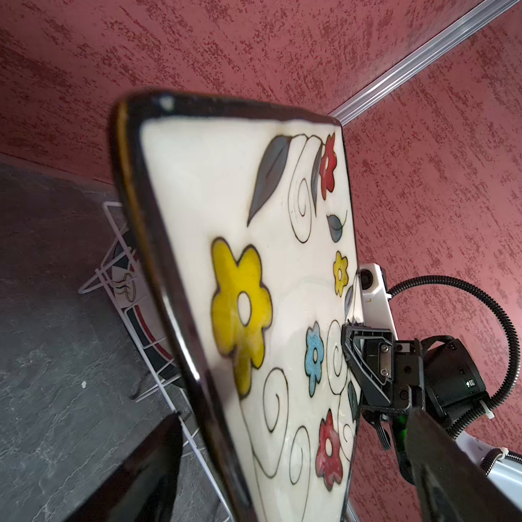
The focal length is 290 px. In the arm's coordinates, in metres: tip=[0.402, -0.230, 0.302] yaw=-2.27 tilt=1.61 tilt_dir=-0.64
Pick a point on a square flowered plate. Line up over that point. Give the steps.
Square flowered plate: at (232, 171)
Spot straight below the gripper: (259, 446)
Offset right in the image ≈ -0.070 m
Offset up in the image ≈ 0.022 m
Image right, in the arm's axes = (cos(yaw), sin(yaw)) = (cos(-2.27), sin(-2.27)) = (-0.644, -0.765)
Image up, in the arm's axes = (-sin(yaw), cos(yaw)) = (0.765, -0.644)
Move = offset right × image right + offset up × image up = -0.070 × (-0.644, -0.765) + 0.022 × (0.765, -0.644) = (0.062, 0.039) m
New position = tip + move = (0.402, -0.230) + (0.062, 0.039) = (0.464, -0.191) m
Distance to move = √(0.062² + 0.039²) = 0.073 m
Lined up to begin with (within 0.02 m)? 0.073 ≥ 0.02, so no
